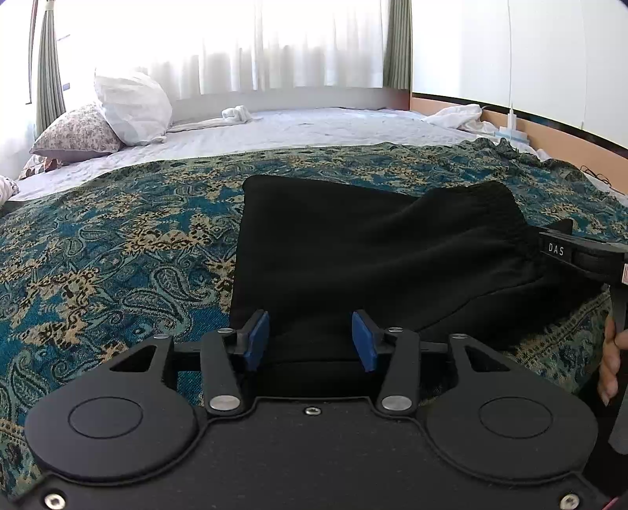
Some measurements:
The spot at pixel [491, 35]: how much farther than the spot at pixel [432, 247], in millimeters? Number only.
601
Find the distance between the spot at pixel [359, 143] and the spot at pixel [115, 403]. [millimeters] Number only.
724
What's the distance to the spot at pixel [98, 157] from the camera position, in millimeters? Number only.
813
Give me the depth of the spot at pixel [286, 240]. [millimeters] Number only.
237
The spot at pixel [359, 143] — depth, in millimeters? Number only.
692
